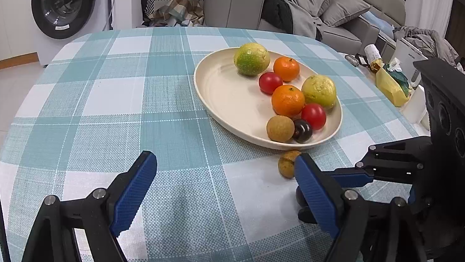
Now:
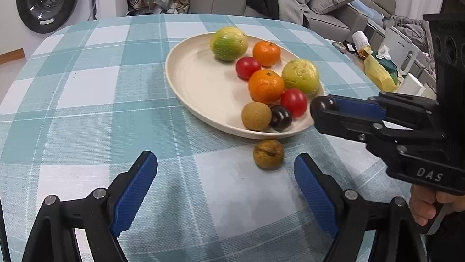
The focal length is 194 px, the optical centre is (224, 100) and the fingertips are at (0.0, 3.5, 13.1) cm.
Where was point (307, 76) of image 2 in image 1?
[326, 91]
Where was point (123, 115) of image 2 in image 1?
[151, 125]
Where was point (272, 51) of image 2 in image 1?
[292, 67]
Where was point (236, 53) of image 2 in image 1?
[259, 68]
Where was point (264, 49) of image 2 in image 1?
[285, 65]
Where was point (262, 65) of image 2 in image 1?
[284, 80]
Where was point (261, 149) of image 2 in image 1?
[286, 159]
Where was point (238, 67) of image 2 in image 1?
[261, 82]
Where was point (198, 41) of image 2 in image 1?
[222, 55]
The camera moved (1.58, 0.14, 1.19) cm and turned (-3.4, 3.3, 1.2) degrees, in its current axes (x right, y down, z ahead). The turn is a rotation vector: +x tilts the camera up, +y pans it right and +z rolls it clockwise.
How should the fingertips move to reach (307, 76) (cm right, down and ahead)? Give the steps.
Match in image 1: (326, 91)
Lens distortion: too large to triangulate
Estimated depth ≈ 20.6 cm
Right of the camera ≈ 9.5 cm
Down from the camera ≈ -2.7 cm
From the fingertips = (right, down, depth) - fingertips = (9.5, -2.7, 20.6) - (0.0, 3.5, 13.1) = (9.5, -6.2, 7.5) cm
Would the fingertips close on that exact spot? no
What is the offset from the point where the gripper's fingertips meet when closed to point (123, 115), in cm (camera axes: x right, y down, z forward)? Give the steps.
Match in image 1: (151, 125)
Lens distortion: too large to triangulate
Estimated depth ≈ 17.4 cm
Right of the camera ≈ -10.1 cm
Down from the camera ≈ 1.5 cm
From the fingertips = (right, down, depth) - fingertips = (-10.1, 1.5, 17.4) - (0.0, 3.5, 13.1) = (-10.1, -2.0, 4.3) cm
Would the fingertips close on that exact spot? no
